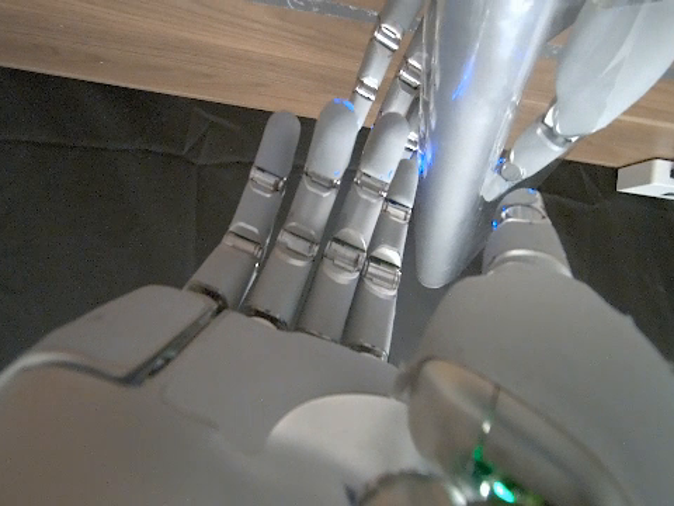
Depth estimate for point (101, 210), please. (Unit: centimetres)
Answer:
59.3 cm.
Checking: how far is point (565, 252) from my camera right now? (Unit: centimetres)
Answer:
64.1 cm.
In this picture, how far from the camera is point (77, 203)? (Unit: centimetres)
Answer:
59.1 cm.
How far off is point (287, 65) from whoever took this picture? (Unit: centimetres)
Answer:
44.0 cm.
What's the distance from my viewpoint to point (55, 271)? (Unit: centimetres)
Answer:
59.4 cm.
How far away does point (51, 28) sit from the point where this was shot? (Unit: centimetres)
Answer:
42.3 cm.
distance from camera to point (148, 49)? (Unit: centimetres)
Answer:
44.3 cm.
